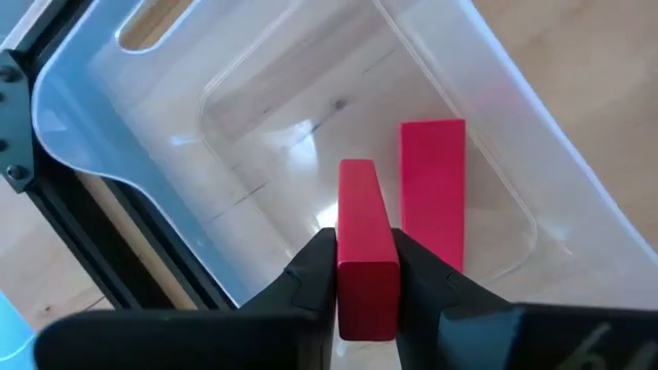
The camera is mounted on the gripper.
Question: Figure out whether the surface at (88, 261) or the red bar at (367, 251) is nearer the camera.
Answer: the red bar at (367, 251)

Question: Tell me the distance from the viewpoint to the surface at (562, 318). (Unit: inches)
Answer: 1.5 in

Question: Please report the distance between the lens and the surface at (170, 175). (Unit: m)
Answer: 0.205 m

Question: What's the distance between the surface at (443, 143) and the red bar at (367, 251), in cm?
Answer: 8.7 cm

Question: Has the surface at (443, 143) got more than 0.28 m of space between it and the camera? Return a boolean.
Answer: false

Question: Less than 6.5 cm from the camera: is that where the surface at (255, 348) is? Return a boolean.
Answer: true

